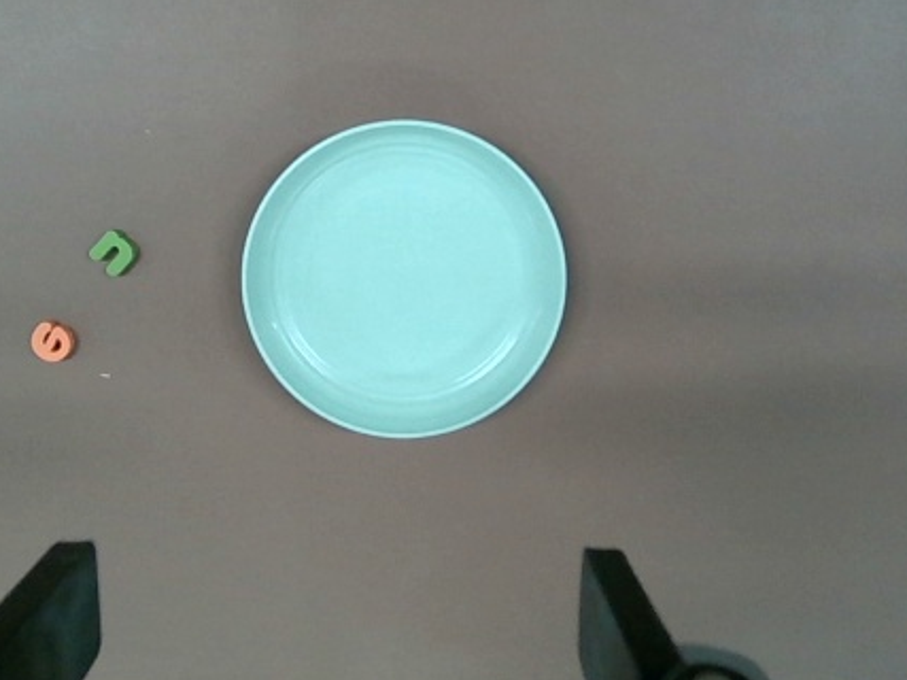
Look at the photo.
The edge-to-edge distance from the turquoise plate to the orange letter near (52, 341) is 120 millimetres.
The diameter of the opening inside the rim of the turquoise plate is 187 millimetres.
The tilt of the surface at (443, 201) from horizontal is 3°.
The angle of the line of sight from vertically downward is 16°.
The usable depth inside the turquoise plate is 19 millimetres.
